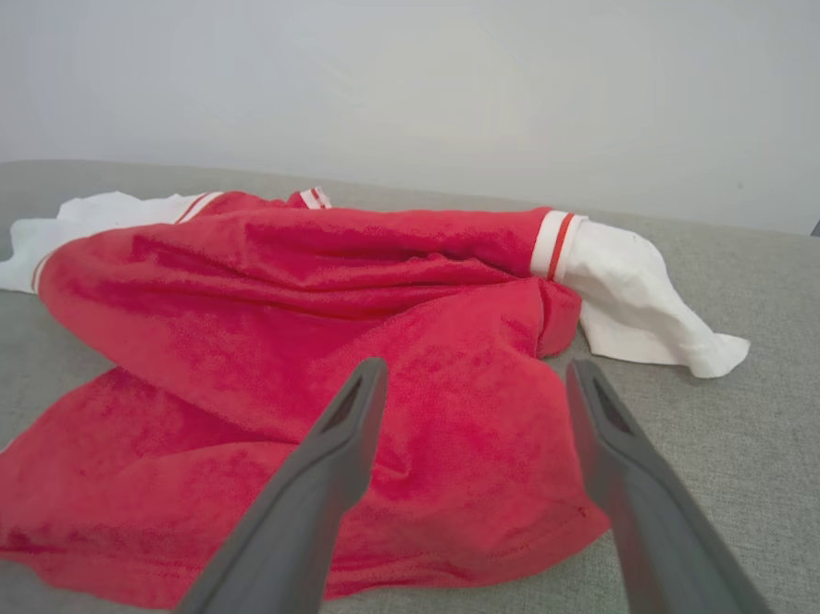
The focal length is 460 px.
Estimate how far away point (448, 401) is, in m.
0.189
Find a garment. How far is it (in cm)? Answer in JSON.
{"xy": [238, 299], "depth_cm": 24.7}
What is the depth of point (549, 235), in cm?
23.1
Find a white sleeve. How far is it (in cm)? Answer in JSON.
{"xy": [641, 326], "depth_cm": 24.4}
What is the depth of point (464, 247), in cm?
23.4
